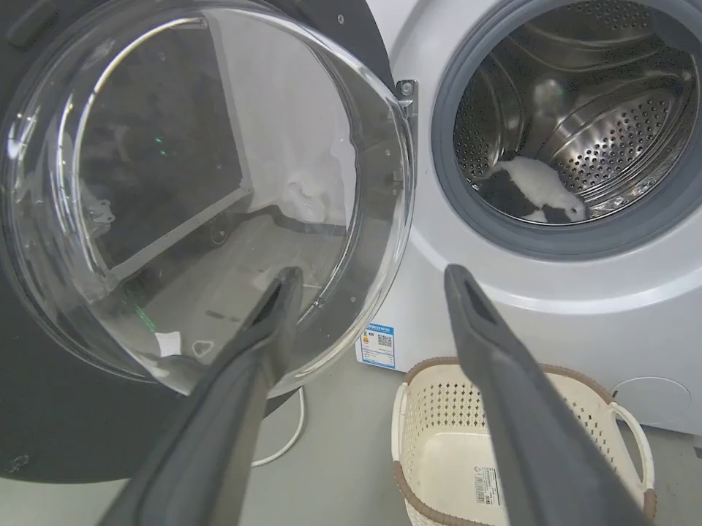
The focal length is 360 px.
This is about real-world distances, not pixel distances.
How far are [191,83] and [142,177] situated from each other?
67 mm

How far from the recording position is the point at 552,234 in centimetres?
49.0

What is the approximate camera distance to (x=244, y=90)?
0.248m

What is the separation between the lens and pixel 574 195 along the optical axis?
0.638m

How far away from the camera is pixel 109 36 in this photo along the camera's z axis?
0.631 feet

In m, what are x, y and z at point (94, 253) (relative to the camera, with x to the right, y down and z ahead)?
(-0.144, -0.005, 0.208)

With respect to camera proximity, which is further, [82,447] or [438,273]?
[438,273]

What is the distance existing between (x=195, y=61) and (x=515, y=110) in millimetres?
702

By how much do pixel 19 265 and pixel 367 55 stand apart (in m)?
0.318

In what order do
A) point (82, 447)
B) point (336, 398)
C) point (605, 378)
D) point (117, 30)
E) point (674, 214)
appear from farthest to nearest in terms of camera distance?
point (336, 398) → point (605, 378) → point (674, 214) → point (82, 447) → point (117, 30)

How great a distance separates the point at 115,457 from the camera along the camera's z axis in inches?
9.84

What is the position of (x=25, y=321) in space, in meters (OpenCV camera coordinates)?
(-0.176, 0.032, 0.199)

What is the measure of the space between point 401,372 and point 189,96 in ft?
2.122

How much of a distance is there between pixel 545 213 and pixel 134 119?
2.089 ft

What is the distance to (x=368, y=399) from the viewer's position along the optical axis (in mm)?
699

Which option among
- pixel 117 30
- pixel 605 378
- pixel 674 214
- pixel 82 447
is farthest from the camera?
pixel 605 378

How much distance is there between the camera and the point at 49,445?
0.742 ft

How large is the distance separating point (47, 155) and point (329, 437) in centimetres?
59.7

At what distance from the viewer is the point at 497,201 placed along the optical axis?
26.01 inches

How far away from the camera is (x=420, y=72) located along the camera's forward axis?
0.428m

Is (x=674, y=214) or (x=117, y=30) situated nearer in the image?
(x=117, y=30)

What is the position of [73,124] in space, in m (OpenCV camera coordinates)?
(-0.145, -0.073, 0.190)
